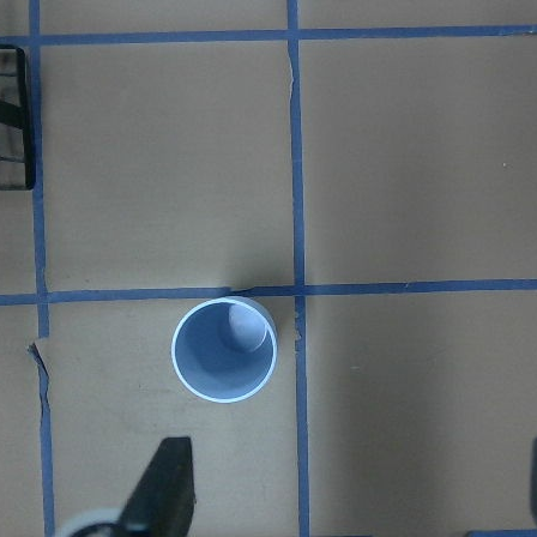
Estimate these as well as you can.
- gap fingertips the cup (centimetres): 37.1
